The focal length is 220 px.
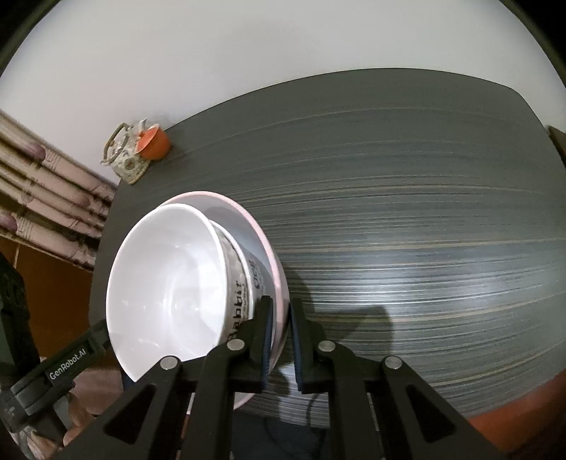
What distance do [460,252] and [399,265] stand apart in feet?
0.260

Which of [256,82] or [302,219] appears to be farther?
[256,82]

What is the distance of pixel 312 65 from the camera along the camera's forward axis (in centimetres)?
31.5

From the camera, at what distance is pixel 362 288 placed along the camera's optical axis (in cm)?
21.4

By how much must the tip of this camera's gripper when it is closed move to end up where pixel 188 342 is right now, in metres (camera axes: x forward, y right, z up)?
(0.011, -0.071, -0.038)

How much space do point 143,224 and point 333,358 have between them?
140mm

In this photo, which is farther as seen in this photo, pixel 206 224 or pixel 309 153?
pixel 309 153

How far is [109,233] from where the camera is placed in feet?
1.473

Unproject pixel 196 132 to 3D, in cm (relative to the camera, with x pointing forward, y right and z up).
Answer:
(41.8, -19.2, 24.6)

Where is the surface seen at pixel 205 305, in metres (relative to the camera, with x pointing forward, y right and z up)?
(0.146, -0.055, -0.045)

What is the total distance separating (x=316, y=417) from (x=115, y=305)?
0.229 meters

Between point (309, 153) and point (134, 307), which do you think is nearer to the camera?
point (134, 307)

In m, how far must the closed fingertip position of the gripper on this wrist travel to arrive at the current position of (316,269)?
0.116

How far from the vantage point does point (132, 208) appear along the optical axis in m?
0.425

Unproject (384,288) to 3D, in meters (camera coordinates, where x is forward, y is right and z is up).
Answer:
(0.204, 0.105, -0.048)

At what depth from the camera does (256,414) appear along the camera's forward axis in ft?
0.670

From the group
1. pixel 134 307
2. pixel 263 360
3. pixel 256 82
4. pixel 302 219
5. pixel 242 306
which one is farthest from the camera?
pixel 256 82

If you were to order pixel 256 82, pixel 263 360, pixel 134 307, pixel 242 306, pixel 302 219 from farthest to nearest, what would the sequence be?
pixel 256 82 > pixel 302 219 > pixel 134 307 > pixel 242 306 > pixel 263 360

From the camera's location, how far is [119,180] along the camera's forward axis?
2.530 feet

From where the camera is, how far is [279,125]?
12.97 inches

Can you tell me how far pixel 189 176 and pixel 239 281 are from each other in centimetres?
34.0

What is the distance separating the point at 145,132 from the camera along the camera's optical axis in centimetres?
38.3

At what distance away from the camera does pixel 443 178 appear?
212 millimetres

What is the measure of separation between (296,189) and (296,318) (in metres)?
0.208

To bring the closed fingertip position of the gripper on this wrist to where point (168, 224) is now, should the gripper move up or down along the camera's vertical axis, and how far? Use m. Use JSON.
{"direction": "up", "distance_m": 0.048}

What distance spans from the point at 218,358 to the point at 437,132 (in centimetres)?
35.9

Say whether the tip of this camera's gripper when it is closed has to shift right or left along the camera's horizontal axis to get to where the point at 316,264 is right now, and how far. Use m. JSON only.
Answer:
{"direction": "right", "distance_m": 0.037}
